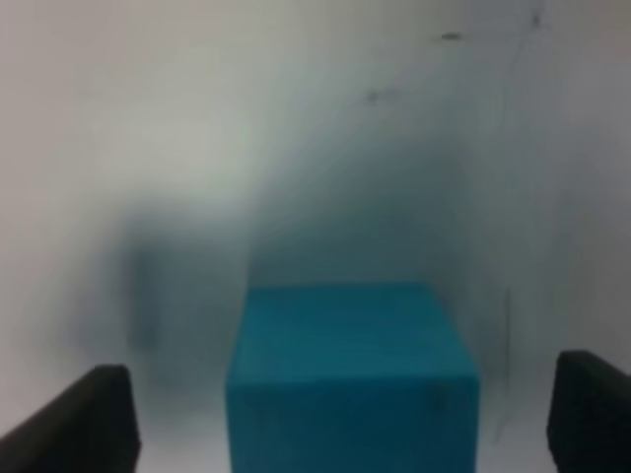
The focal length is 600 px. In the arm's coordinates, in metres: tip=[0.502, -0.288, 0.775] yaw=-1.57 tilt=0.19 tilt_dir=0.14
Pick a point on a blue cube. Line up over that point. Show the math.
Blue cube: pixel (353, 378)
Going straight down, the gripper lands at: (330, 386)
Error right in the picture ≈ 0.002 m
Error up in the picture ≈ 0.013 m
Picture right, in the arm's axes = (cos(yaw), sin(yaw)) = (cos(-1.57), sin(-1.57)) = (0.001, -1.000)
Picture up, in the arm's axes = (-sin(yaw), cos(yaw)) = (1.000, 0.001)
Move = error right × picture right + error up × picture up = 0.002 × (0.001, -1.000) + 0.013 × (1.000, 0.001) = (0.013, -0.002) m
Goal = tip + move = (0.502, -0.288) + (0.013, -0.002) = (0.515, -0.290) m
Length of the move = √(0.013² + (-0.002)²) = 0.013 m
Lined up already (within 0.02 m)? 0.013 < 0.02, so yes
